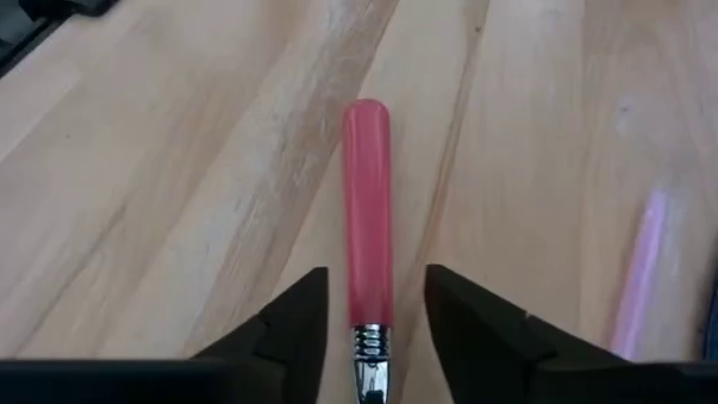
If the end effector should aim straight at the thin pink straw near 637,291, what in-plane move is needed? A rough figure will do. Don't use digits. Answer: Right eighty-two millimetres / down eight millimetres.
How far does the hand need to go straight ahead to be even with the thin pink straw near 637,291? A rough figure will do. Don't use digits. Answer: Six millimetres.
